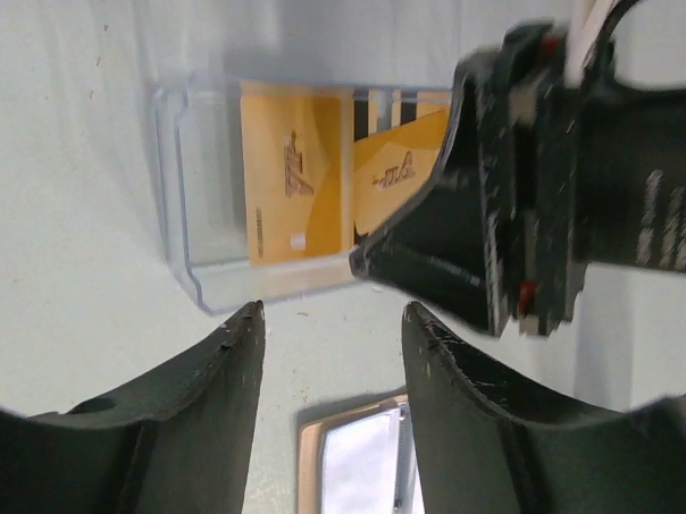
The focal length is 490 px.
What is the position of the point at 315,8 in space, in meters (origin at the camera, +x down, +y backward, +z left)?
(-0.135, -0.262, 0.015)

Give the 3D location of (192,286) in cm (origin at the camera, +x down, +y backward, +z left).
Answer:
(1.5, -25.5, 7.9)

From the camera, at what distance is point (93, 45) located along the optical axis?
0.697ft

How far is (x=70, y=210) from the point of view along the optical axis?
220 mm

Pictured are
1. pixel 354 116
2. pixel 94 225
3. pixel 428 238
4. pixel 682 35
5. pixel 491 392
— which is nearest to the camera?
pixel 491 392

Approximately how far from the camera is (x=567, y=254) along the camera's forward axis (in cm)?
15.2

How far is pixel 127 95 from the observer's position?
0.733 ft

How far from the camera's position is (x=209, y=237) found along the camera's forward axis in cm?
25.5

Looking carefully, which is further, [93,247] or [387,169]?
[387,169]

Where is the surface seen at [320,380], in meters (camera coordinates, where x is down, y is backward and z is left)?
(0.078, -0.309, 0.014)

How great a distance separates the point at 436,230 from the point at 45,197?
17.1cm

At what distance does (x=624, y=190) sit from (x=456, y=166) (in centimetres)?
5.2

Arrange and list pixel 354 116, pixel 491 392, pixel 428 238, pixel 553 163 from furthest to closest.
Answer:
pixel 354 116 → pixel 428 238 → pixel 553 163 → pixel 491 392

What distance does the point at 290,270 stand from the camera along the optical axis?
0.929ft

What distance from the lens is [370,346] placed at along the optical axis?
0.33 metres

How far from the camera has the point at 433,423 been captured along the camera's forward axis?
10.2cm

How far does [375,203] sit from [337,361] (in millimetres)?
103

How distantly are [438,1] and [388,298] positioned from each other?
0.19 metres

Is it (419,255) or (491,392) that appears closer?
(491,392)

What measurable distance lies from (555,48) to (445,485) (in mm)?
128

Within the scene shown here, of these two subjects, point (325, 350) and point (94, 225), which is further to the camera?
point (325, 350)

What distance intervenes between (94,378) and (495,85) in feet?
0.73

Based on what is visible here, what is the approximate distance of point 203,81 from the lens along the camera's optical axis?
24.0 centimetres
